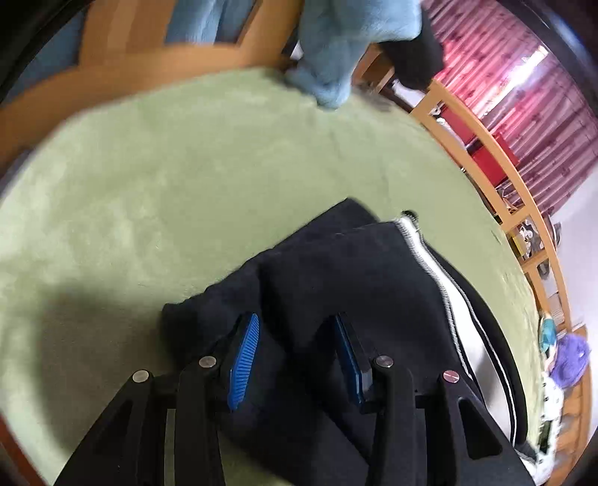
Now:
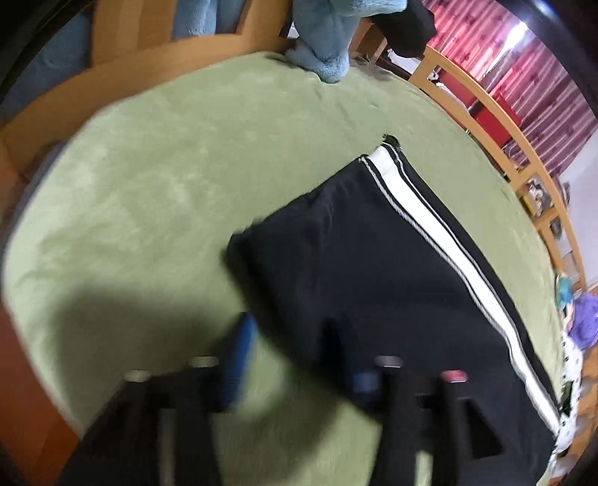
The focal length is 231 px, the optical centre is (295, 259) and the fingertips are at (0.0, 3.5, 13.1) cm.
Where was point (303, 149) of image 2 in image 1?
[278, 185]
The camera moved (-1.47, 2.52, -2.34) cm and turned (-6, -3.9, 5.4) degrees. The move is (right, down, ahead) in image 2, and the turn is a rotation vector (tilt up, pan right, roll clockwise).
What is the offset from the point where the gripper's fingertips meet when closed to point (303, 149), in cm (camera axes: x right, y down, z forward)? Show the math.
Same point in image 1: (278, 185)
Lens distortion: small
With the camera's turn undone = (278, 185) rotated by (6, 3.9, -5.4) degrees = (285, 159)
Disparity in x = 285 - 303 = -18 px
Pixels from centre = 285 - 295 = -10 px
Depth = (focal length * move right - pixels from centre * move ahead) / disparity = (231 * (-1.47) - (-10) * (-2.34)) / (-18) = (-339.57 - 23.4) / (-18) = -362.97 / (-18) = 20.2 cm
Right of the camera ~ 0.8 cm
Down from the camera ~ -10.5 cm
From the fingertips = (right, down, depth) - fingertips = (0.8, -10.5, 20.2) - (0.0, 3.5, 13.1) = (0.8, -14.0, 7.1) cm
Would the fingertips close on that exact spot? no
